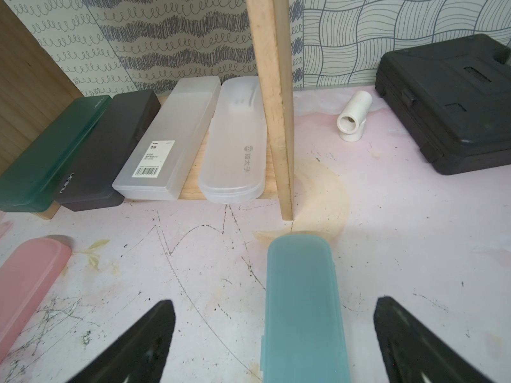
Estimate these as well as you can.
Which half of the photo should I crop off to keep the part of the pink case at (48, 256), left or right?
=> Right.
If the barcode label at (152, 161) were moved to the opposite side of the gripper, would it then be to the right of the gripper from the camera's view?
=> Yes.
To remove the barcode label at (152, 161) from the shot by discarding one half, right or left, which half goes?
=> Left.
